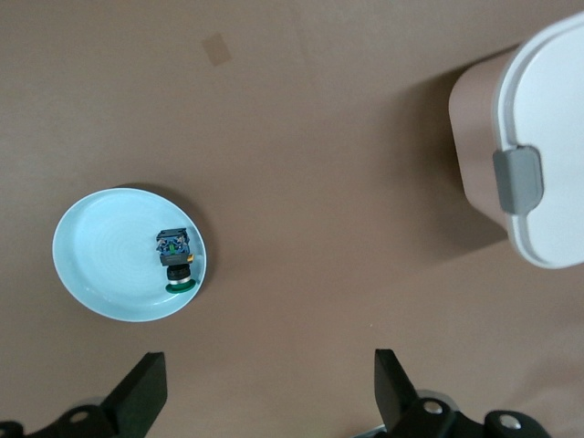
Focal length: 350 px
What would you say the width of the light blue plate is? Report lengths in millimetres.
185mm
